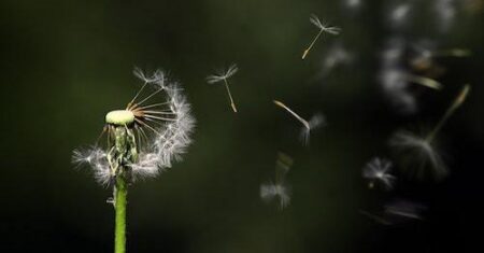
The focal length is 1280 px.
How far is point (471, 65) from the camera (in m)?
0.49
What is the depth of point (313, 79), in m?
0.48
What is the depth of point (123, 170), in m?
0.37
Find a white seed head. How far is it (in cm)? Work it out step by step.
Pixel: (148, 131)
Opposite edges: (100, 182), (182, 89)
Apparent size = √((182 − 100)² + (182 − 89)²) = 124 px
Real size ≈ 3.9 cm
Depth = focal length × real size ÷ apparent size = 1280 × 3.9 ÷ 124 = 40.3 cm
